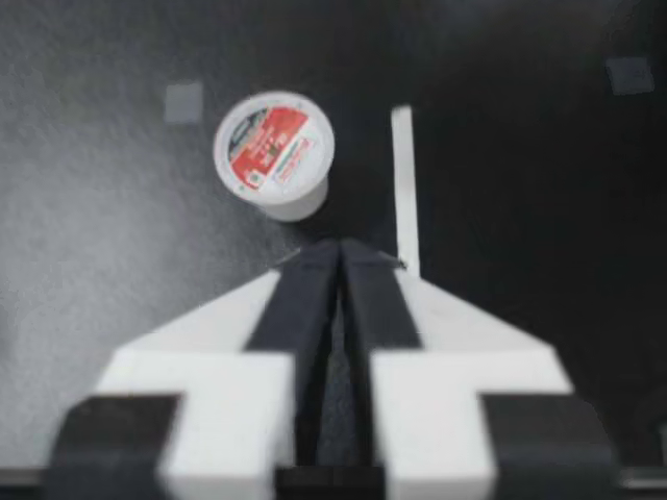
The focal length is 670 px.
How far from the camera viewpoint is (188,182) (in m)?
0.316

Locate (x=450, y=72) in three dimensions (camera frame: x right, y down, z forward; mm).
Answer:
(58, -90, 319)

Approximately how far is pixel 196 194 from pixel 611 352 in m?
0.197

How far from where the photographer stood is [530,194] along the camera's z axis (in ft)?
0.980

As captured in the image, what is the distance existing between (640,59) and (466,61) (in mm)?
81

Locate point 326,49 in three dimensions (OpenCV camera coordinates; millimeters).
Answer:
(-2, -104, 329)

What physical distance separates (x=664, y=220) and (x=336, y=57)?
170 mm

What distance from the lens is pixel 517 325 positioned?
28.5 cm

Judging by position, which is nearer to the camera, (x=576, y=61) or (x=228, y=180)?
(x=228, y=180)

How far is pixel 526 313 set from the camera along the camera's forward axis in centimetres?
28.5

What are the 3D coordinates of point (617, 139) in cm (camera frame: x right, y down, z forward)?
(13.1, -5.5, 30.3)

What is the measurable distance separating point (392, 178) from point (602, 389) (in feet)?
0.421

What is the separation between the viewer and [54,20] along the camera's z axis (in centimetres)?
34.8

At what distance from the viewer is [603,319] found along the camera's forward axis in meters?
0.281

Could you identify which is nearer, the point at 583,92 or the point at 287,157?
the point at 287,157

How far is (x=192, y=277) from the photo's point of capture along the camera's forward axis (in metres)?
0.304

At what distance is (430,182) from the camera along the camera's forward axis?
30.5cm

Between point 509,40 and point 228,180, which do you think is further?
point 509,40

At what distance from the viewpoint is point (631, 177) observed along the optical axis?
29.7 cm

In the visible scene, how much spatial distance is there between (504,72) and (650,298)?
0.124 meters

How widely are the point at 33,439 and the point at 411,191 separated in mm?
201
